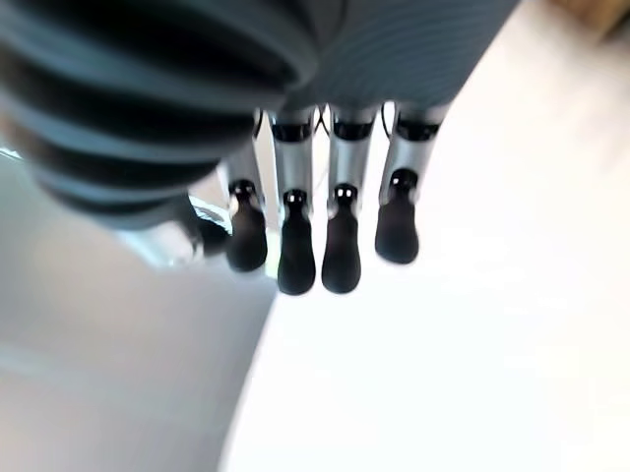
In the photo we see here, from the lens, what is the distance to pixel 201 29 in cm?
4.5

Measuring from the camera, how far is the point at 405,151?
117 millimetres

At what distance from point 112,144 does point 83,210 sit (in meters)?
0.028

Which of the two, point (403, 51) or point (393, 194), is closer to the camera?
point (403, 51)

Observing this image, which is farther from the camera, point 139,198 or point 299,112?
point 299,112

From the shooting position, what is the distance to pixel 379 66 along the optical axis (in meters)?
0.068

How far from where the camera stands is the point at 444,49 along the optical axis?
0.066 m

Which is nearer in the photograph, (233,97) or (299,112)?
(233,97)

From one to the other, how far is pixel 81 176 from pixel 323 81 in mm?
55

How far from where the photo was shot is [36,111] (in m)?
0.048

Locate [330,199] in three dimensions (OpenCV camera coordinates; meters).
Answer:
(0.014, -0.024, 0.143)

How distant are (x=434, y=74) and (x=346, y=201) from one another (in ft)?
0.227

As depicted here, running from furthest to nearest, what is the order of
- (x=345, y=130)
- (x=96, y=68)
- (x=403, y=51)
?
(x=345, y=130)
(x=403, y=51)
(x=96, y=68)

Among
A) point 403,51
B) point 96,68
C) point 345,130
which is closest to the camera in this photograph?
point 96,68

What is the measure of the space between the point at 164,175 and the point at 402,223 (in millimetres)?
92

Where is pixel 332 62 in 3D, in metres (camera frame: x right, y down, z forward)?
(0.007, -0.039, 0.065)

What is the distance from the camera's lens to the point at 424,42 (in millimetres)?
63

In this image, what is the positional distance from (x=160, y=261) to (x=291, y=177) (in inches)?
2.70

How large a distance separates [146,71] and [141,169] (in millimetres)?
21

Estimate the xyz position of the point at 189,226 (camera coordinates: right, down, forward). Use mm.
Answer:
(-41, -9, 116)

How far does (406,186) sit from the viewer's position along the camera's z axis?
124 mm

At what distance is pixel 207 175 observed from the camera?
2.81 inches

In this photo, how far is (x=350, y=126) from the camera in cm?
11.6
